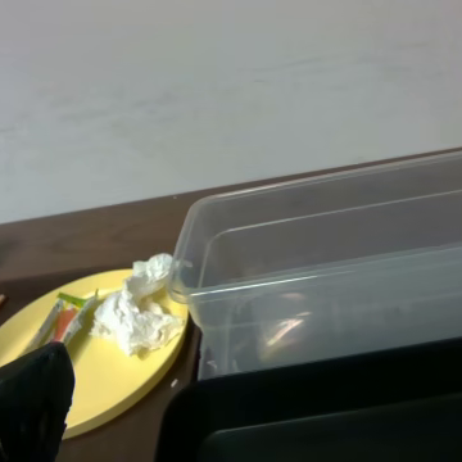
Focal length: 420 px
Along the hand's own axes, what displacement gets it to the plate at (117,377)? Left by 5 inches, down by 7 inches and forward by 7 inches.
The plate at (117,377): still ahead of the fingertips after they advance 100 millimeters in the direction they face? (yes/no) Yes.
